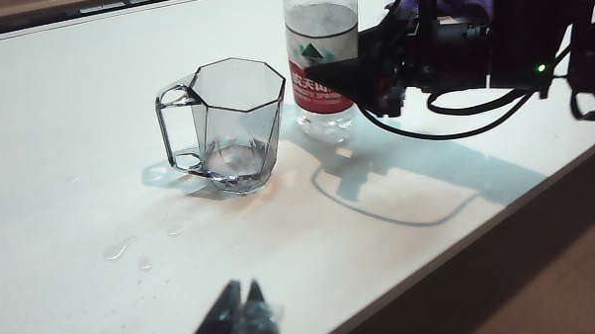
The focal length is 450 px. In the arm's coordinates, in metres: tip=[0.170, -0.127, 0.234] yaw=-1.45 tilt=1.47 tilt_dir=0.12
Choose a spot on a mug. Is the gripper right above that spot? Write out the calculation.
Mug: at (234, 120)
Spot straight below the gripper: below the image
Offset right in the image ≈ -0.031 m
Offset up in the image ≈ 0.228 m
Image right, in the arm's axes = (cos(yaw), sin(yaw)) = (cos(-1.45), sin(-1.45)) = (0.121, -0.993)
Image up, in the arm's axes = (-sin(yaw), cos(yaw)) = (0.993, 0.121)
Move = offset right × image right + offset up × image up = -0.031 × (0.121, -0.993) + 0.228 × (0.993, 0.121) = (0.223, 0.058) m
Goal = tip + move = (0.170, -0.127) + (0.223, 0.058) = (0.393, -0.069) m
Length of the move = √(0.223² + 0.058²) = 0.230 m
Lined up (within 0.02 m)? 0.230 ≥ 0.02, so no
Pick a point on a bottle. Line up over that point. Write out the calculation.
Bottle: at (320, 30)
Spot straight below the gripper: below the image
Offset right in the image ≈ 0.036 m
Offset up in the image ≈ 0.299 m
Image right, in the arm's axes = (cos(yaw), sin(yaw)) = (cos(-1.45), sin(-1.45)) = (0.121, -0.993)
Image up, in the arm's axes = (-sin(yaw), cos(yaw)) = (0.993, 0.121)
Move = offset right × image right + offset up × image up = 0.036 × (0.121, -0.993) + 0.299 × (0.993, 0.121) = (0.301, 0.000) m
Goal = tip + move = (0.170, -0.127) + (0.301, 0.000) = (0.471, -0.127) m
Length of the move = √(0.301² + 0.000²) = 0.301 m
Lined up already (within 0.02 m)? 0.301 ≥ 0.02, so no
